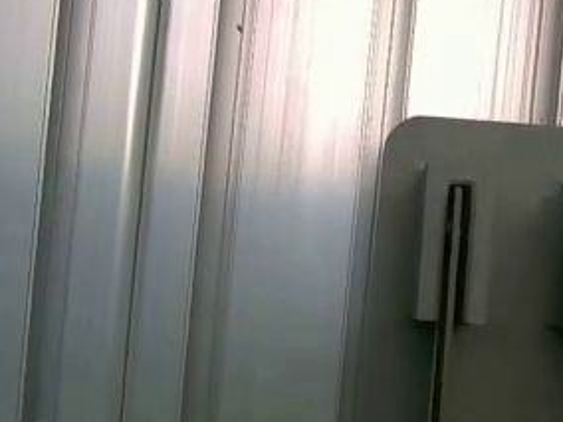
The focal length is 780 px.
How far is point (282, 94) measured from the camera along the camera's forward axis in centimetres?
20.3

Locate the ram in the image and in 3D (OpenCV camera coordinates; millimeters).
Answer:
(443, 387), at (34, 38, 161)

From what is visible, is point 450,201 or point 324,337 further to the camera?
point 324,337

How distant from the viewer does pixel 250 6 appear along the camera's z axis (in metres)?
0.207

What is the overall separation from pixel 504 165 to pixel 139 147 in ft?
0.300

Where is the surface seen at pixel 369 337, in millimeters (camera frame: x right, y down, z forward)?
(22, 31, 190)

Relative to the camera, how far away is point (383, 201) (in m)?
0.193

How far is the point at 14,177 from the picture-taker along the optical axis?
206 mm

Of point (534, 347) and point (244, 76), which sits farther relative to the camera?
point (244, 76)

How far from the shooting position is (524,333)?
18.4 cm

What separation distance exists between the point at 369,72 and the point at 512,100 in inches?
1.45

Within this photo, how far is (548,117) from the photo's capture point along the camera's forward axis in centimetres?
19.7

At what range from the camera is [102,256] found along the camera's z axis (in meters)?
0.202

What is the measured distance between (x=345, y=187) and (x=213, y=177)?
0.033m

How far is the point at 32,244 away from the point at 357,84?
91 mm

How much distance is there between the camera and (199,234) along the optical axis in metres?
0.201

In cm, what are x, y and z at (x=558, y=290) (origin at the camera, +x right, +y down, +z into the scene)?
(6.7, 1.9, 18.2)
